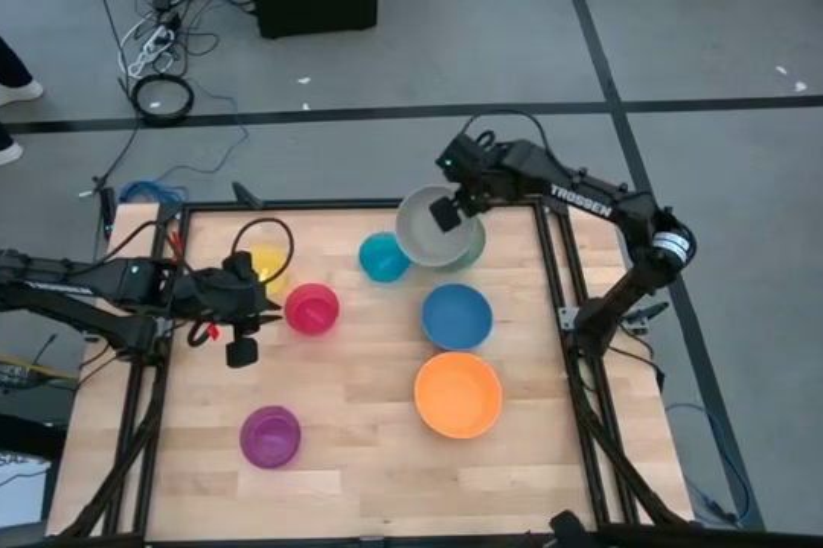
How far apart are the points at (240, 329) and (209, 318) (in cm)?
5.8
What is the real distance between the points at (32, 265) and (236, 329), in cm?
29.6
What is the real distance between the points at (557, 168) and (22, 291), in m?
0.839
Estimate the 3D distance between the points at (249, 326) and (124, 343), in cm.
28.2
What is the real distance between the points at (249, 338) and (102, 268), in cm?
23.0
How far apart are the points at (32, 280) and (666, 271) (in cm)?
88.1
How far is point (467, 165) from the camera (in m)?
0.800
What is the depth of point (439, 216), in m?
0.906
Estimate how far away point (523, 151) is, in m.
0.741
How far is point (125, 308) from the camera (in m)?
0.664
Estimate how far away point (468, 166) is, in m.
0.801
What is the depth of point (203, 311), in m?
0.672
